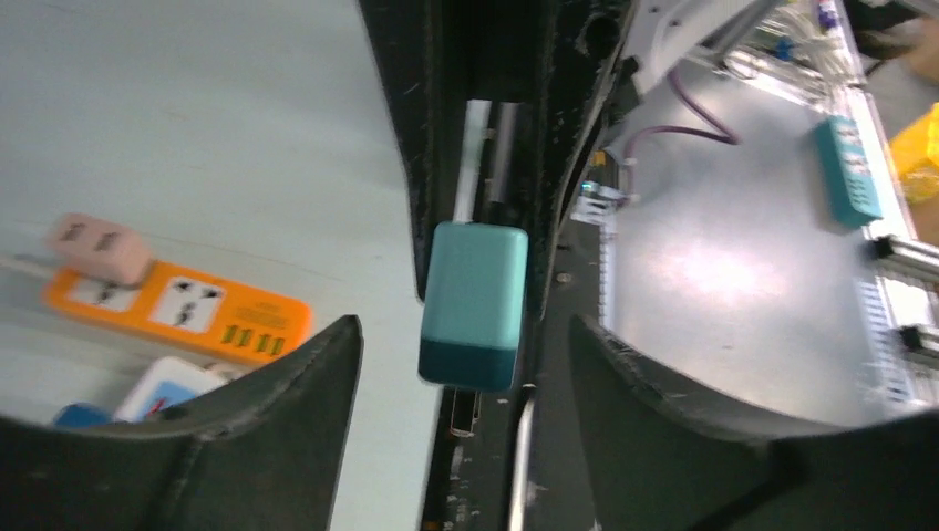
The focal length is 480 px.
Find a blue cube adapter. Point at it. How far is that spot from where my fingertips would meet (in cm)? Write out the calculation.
Where the fingertips would meet: pixel (465, 323), depth ≈ 14.9 cm
Blue cube adapter: pixel (474, 298), depth ≈ 11.9 cm
Ahead = object depth - fingertip depth = 11.9 - 14.9 = -3.0 cm
Right of the fingertips ≈ 0.3 cm
Down from the fingertips ≈ -1.0 cm
Straight-line distance = √(ahead² + right² + down²) = √((-3.0)² + 0.3² + (-1.0)²) = 3.2 cm
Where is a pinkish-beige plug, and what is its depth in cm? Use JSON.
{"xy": [102, 249], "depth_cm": 28.0}
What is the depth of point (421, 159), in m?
0.126
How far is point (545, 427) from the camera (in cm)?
38.5
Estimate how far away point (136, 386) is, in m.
0.293
